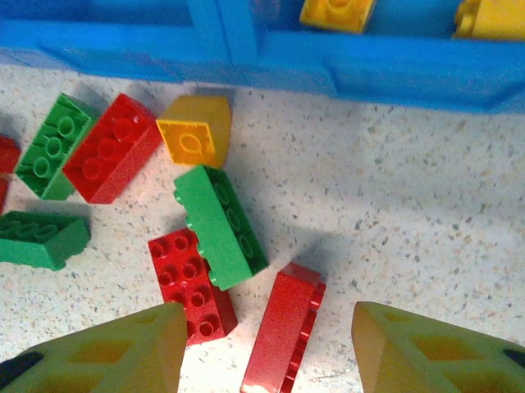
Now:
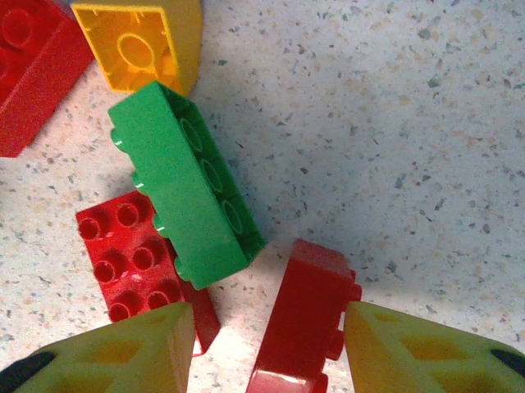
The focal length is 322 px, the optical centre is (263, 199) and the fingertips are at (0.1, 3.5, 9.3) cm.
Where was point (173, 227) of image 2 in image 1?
[208, 251]
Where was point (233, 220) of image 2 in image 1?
[246, 248]
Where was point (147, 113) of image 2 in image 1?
[195, 182]
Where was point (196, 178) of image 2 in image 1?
[223, 221]
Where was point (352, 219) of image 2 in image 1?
[326, 250]
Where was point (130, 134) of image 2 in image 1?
[184, 194]
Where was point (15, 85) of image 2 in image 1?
[118, 163]
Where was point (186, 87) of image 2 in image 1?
[220, 160]
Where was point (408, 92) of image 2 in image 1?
[362, 167]
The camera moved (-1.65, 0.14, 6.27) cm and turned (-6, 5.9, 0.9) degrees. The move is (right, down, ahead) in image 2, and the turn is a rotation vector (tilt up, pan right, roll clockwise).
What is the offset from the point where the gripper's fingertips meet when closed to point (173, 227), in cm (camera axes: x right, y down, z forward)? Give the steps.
In image 1: (208, 251)
Lens distortion: small
Corrected for the turn = (208, 251) rotated by (6, -5.9, -0.9) degrees = (175, 219)
Parallax in y = 219 − 227 = -8 px, too small to triangulate
Depth ≈ 9.9 cm
Right of the camera = (x − centre x) × depth / focal length = (173 − 263) × 9.9 / 322 = -2.8 cm
Down from the camera = (y − centre y) × depth / focal length = (227 − 199) × 9.9 / 322 = 0.9 cm
Offset = (right, down, depth) − fingertips = (-2.8, 0.9, 9.9) − (0.1, 3.5, 9.3) = (-2.9, -2.6, 0.6) cm
Between the fingers? no
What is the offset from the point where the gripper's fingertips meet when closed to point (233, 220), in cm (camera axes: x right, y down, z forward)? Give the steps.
In image 1: (246, 248)
Lens distortion: small
Corrected for the turn = (246, 248) rotated by (6, -5.9, -0.9) degrees = (213, 215)
Parallax in x = 213 − 233 = -20 px
Pixels from centre = 213 − 263 = -50 px
Depth = (focal length × move right − pixels from centre × move ahead) / parallax = (322 × (-1.65) − (-50) × 6.27) / (-20) = (-531.3 − (-313.5)) / (-20) = -217.8 / (-20) = 10.9 cm
Right of the camera = (x − centre x) × depth / focal length = (233 − 263) × 10.9 / 322 = -1.0 cm
Down from the camera = (y − centre y) × depth / focal length = (220 − 199) × 10.9 / 322 = 0.7 cm
Offset = (right, down, depth) − fingertips = (-1.0, 0.7, 10.9) − (0.1, 3.5, 9.3) = (-1.1, -2.8, 1.6) cm
Between the fingers? no
